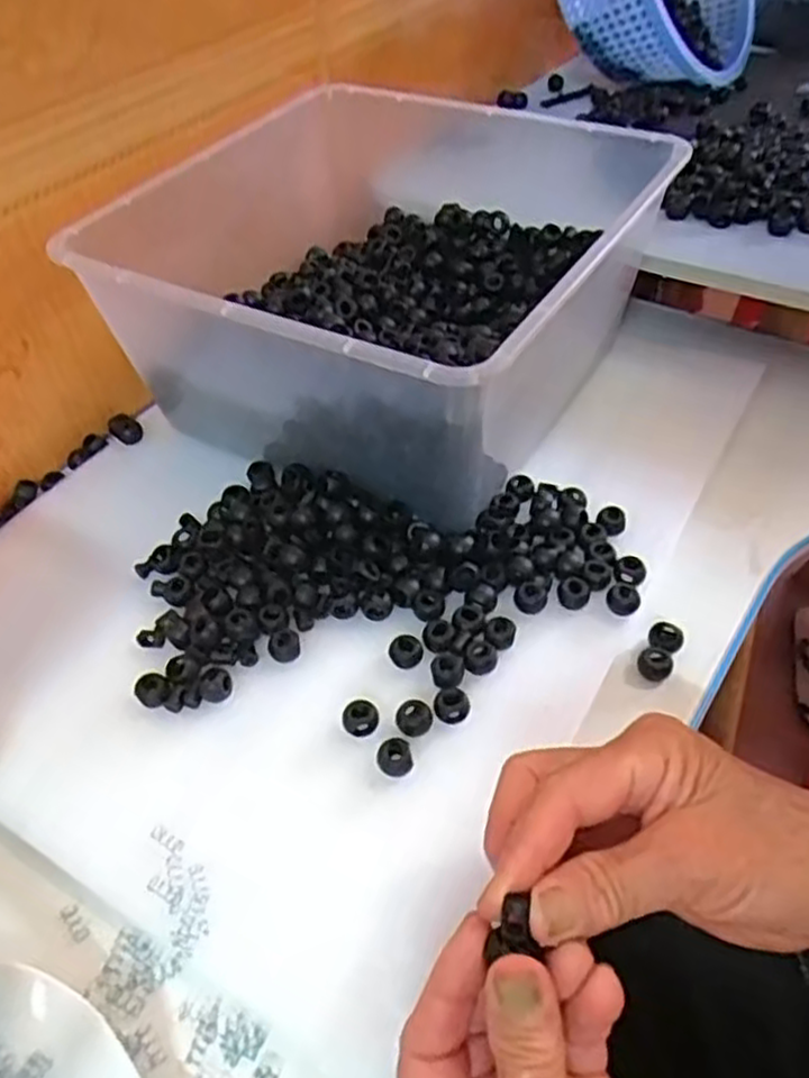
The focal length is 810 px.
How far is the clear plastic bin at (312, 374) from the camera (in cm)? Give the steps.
Edge pixels: (56, 233), (565, 411)
Real size ≈ 36.5 cm
Size in the image = √((565 − 56)² + (411 − 233)²) = 539 px
Depth = focal length × real size ÷ size in the image = 810 × 36.5 ÷ 539 = 54.9 cm
